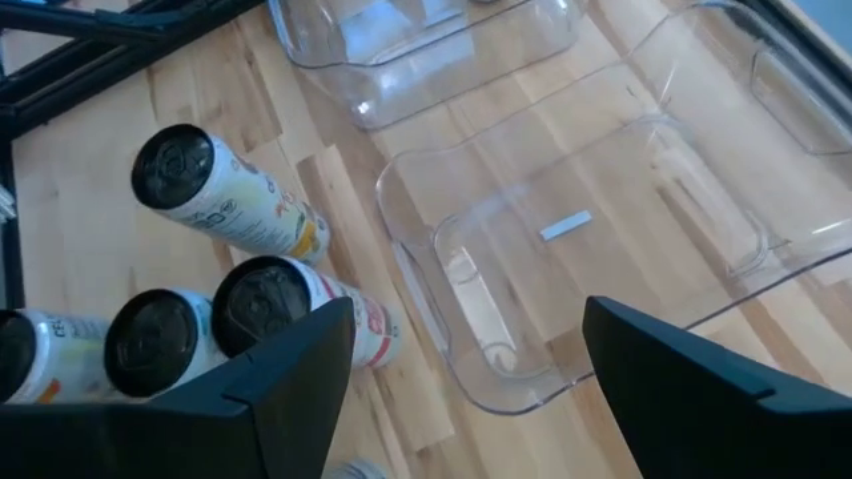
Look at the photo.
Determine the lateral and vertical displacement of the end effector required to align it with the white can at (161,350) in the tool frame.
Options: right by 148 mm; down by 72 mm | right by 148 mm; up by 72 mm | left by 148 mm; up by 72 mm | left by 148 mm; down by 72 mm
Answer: left by 148 mm; down by 72 mm
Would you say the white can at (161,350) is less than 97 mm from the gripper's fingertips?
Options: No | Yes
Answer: No
